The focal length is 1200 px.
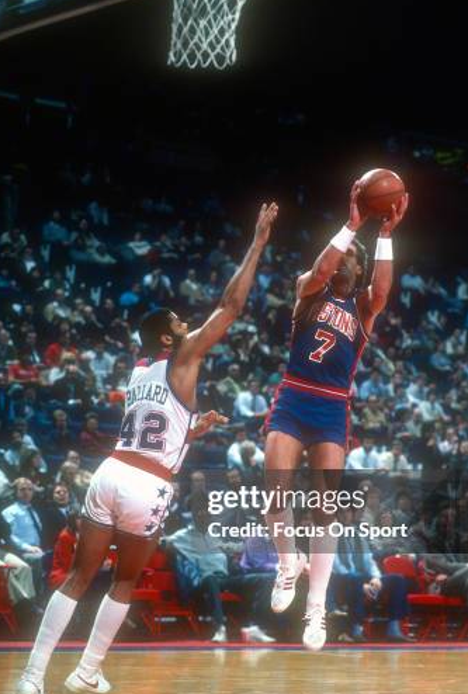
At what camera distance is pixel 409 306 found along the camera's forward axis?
22.6 metres

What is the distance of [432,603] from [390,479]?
1672mm

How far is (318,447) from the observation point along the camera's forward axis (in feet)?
23.0

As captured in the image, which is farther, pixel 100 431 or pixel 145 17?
pixel 145 17

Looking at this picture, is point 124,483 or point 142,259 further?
point 142,259

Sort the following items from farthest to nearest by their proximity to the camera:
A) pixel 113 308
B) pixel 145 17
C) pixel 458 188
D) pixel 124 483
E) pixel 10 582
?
pixel 458 188 → pixel 145 17 → pixel 113 308 → pixel 10 582 → pixel 124 483

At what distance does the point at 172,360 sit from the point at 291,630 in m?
6.29

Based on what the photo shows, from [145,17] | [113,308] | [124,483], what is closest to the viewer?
[124,483]

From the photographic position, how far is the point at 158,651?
36.1ft

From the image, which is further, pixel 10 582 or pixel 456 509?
pixel 456 509

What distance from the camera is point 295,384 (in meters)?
7.00

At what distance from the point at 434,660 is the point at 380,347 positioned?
33.1 feet

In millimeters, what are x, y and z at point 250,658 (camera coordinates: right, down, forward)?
(149, 2763, 10569)

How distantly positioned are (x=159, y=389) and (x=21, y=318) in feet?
31.8

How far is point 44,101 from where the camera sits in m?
22.4

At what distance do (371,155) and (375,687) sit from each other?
18.3 m

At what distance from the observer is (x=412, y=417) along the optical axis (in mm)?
17600

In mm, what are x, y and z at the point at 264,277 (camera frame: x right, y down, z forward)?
(530, -1192, 20518)

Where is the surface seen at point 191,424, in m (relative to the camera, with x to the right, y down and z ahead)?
(-0.25, 0.46, 7.08)

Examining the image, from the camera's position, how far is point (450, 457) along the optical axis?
16.2 meters

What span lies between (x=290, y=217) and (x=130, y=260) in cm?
572

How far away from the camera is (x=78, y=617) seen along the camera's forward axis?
38.5 ft

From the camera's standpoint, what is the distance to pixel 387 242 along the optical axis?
275 inches
